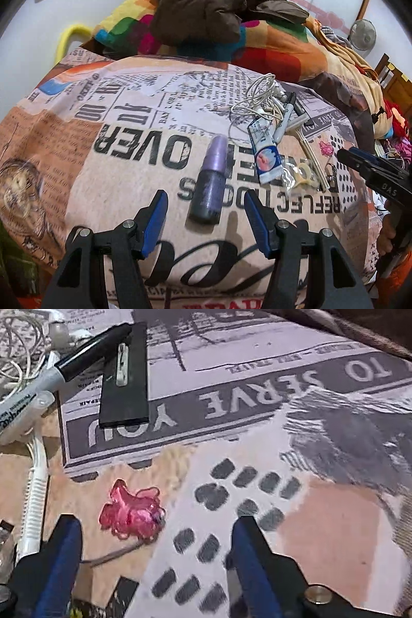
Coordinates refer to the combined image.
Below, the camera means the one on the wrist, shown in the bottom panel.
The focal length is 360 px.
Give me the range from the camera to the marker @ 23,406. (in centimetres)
about 17.9 centimetres

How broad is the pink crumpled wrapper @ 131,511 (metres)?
about 0.027 metres

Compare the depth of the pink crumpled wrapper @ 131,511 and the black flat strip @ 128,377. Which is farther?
the black flat strip

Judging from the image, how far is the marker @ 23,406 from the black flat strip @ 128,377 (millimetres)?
about 58 millimetres

